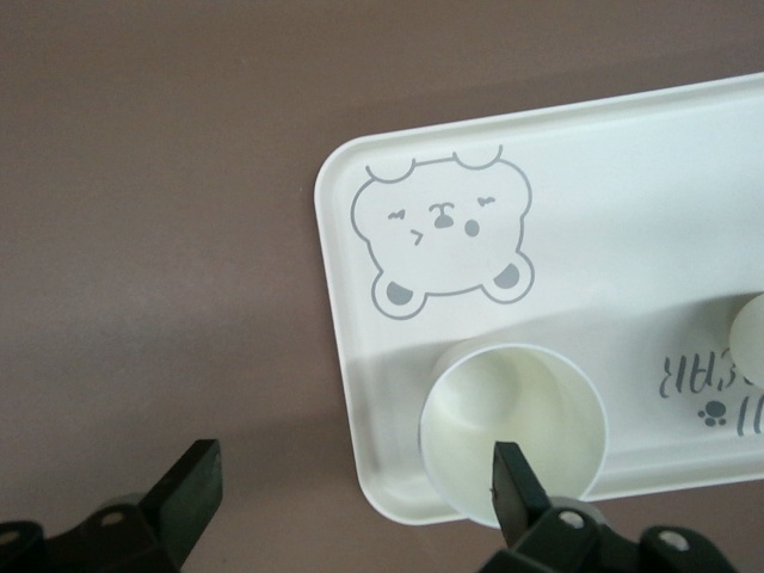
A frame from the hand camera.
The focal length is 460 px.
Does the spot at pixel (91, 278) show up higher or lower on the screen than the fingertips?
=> higher
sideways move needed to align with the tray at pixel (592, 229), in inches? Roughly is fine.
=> right: 5 in
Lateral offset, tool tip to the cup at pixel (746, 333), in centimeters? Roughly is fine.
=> right: 21 cm
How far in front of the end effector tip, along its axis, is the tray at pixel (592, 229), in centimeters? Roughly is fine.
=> 11 cm
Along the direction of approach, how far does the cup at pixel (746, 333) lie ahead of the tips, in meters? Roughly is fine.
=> 0.09 m
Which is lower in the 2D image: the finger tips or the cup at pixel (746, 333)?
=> the finger tips
